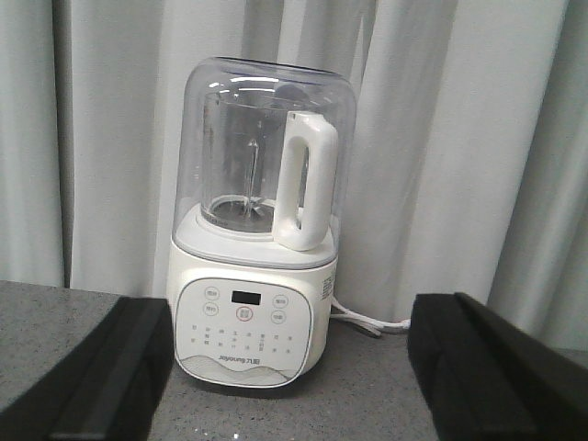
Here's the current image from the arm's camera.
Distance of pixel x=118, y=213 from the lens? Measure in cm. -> 66.3 centimetres
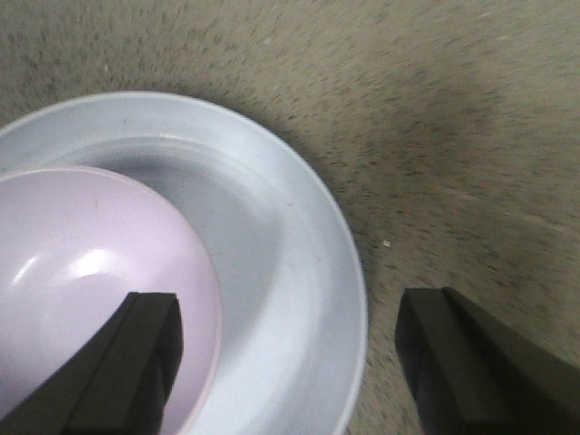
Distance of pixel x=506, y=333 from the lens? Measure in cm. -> 8.7 centimetres
